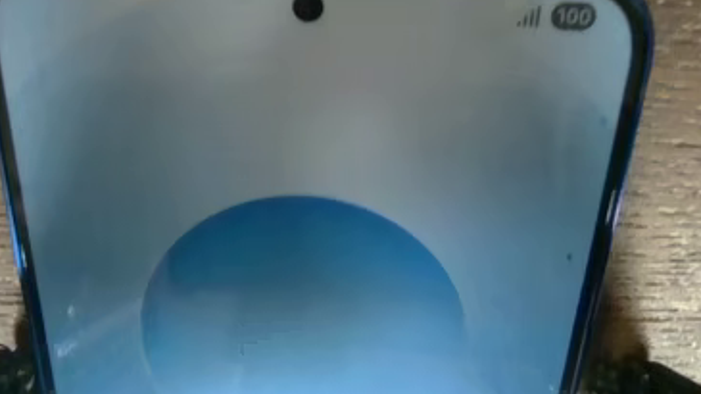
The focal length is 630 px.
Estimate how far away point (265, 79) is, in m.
0.073
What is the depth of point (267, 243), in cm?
8.1
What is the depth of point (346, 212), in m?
0.079
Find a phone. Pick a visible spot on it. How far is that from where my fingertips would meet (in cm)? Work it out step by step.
Where the fingertips would meet: at (331, 389), depth ≈ 9.5 cm
Phone: at (317, 135), depth ≈ 7.6 cm
Ahead = object depth − fingertip depth = 7.6 − 9.5 = -1.9 cm
Right of the fingertips ≈ -0.1 cm
Down from the fingertips ≈ -3.8 cm
Distance = √(ahead² + right² + down²) = √((-1.9)² + (-0.1)² + (-3.8)²) = 4.2 cm
